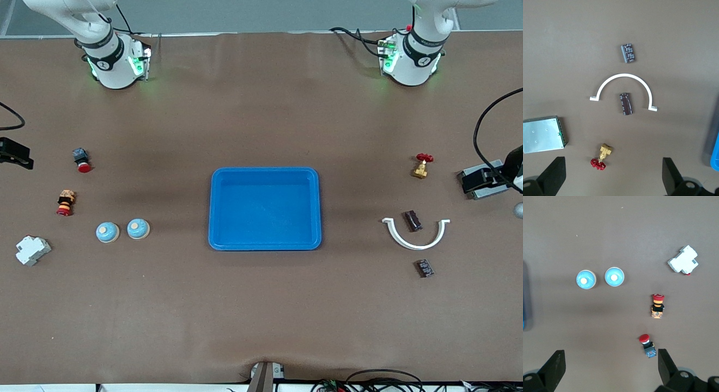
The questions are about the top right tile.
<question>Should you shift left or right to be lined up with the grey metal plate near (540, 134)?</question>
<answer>left</answer>
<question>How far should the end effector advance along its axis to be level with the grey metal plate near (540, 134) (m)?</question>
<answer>0.321</answer>
